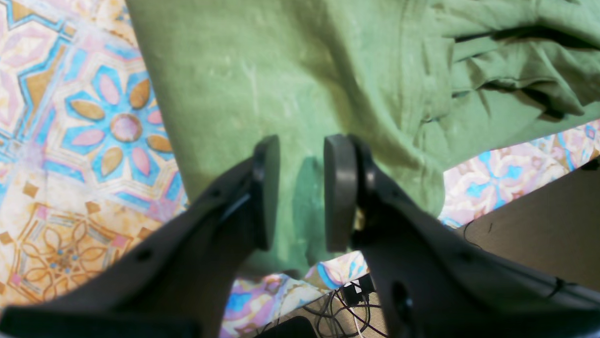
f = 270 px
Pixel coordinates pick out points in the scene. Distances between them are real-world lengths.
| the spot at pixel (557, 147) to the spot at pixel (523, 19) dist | 13 cm |
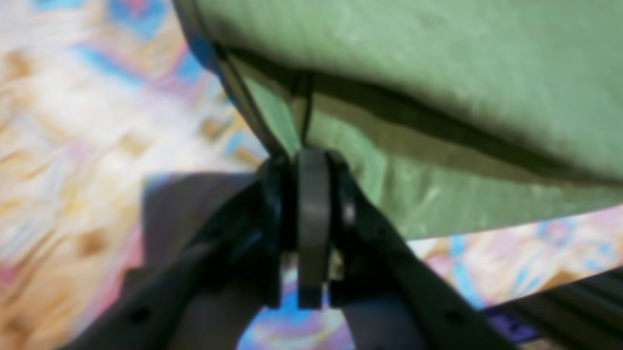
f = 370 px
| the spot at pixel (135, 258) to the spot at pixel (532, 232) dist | 13 cm |
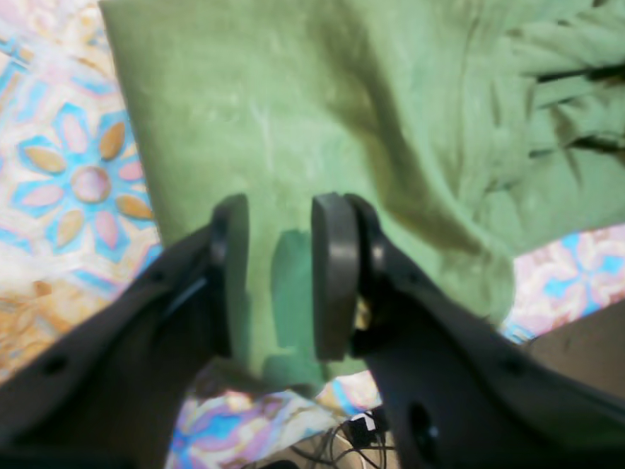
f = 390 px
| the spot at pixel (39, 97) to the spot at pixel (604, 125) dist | 29 cm |
